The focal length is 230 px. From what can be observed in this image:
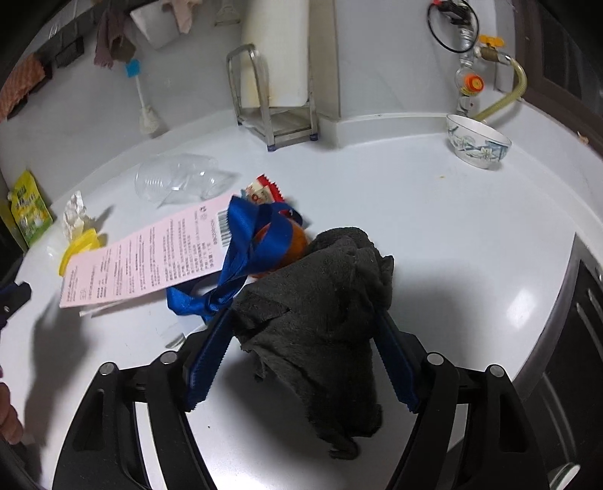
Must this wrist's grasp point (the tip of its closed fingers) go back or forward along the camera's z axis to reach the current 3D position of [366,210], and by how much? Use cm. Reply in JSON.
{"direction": "forward", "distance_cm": 7.7}

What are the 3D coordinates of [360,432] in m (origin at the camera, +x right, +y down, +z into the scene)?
(0.026, 0.079, 0.081)

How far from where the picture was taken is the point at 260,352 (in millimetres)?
90

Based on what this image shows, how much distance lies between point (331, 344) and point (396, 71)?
1.249ft

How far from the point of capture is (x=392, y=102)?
0.947ft

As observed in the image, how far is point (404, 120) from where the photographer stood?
1.018 ft

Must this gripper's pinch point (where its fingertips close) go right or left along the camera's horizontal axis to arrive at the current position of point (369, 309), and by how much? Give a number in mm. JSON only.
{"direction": "right", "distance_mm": 30}

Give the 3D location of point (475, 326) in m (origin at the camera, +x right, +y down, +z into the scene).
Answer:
(0.119, 0.047, 0.122)

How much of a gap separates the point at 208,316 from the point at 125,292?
7.6 cm

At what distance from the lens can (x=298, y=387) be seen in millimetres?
82

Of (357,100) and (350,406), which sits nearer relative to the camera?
(350,406)

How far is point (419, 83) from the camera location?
0.900ft

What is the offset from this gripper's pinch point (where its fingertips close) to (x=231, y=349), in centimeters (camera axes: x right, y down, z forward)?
(-4.5, 2.0, 0.1)

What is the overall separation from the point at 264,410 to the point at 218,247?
10.2 centimetres

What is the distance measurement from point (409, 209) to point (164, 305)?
0.23 m

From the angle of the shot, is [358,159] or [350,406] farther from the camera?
[358,159]

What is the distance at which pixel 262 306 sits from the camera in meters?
0.10

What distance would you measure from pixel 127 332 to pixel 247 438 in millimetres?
124

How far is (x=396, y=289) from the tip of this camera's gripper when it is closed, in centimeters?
6.8

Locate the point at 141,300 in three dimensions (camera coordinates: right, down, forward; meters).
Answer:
(-0.135, 0.036, 0.158)

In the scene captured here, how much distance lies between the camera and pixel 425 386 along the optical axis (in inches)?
2.41

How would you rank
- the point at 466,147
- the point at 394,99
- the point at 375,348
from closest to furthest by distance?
the point at 375,348 → the point at 466,147 → the point at 394,99

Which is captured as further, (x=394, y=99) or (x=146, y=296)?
(x=394, y=99)

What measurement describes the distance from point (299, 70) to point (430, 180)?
0.637 ft

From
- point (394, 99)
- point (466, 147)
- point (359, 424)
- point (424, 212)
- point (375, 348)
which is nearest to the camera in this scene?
point (359, 424)

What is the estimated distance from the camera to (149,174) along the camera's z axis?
0.698ft

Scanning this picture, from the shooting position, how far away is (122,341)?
13.3 cm
